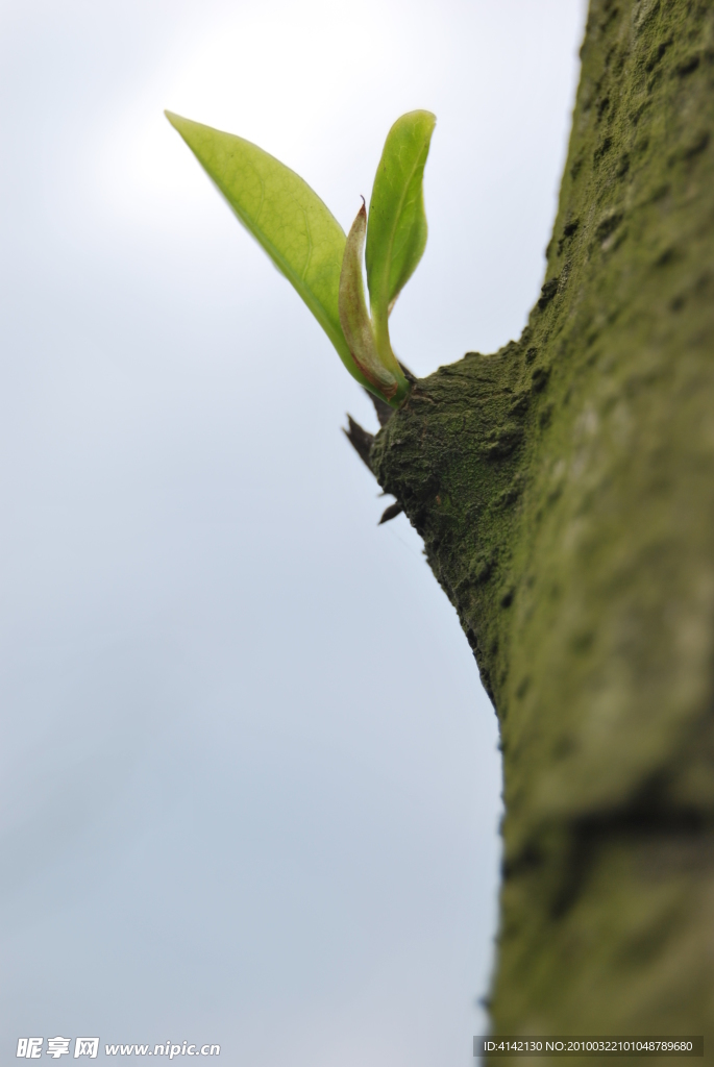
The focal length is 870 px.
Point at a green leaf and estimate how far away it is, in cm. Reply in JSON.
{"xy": [278, 222], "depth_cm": 10.5}
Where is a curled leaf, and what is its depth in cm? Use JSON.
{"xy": [396, 216], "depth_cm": 10.2}
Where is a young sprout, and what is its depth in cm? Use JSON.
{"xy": [325, 239], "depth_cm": 10.6}
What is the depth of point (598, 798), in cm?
4.8
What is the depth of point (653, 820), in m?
0.048
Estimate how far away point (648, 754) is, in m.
0.047
